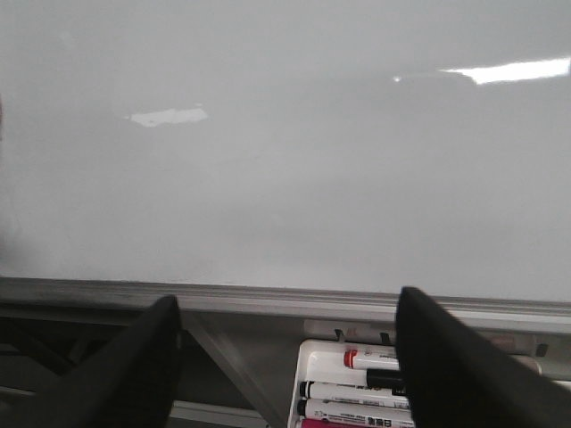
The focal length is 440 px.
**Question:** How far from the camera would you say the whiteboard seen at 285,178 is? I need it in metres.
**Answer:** 0.275 metres

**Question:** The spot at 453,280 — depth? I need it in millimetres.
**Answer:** 256 millimetres

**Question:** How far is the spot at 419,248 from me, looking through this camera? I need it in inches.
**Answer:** 10.2 inches

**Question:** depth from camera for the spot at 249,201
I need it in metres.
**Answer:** 0.287 metres

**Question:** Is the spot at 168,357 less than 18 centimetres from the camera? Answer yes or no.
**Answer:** yes

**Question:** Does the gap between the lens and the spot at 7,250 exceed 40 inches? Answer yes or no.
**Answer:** no

